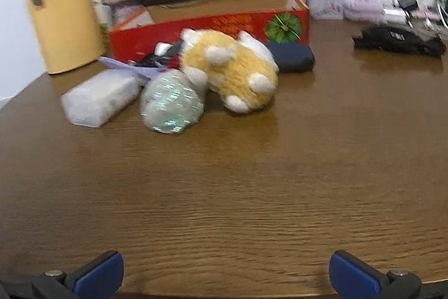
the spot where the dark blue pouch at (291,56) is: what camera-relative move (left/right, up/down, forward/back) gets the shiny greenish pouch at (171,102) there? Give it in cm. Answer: 13.4 centimetres to the right, 8.4 centimetres up, 9.6 centimetres forward
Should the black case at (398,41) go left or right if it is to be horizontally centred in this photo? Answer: Left
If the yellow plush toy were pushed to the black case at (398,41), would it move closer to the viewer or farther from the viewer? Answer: Farther
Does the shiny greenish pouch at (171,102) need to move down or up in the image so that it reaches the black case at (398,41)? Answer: Up
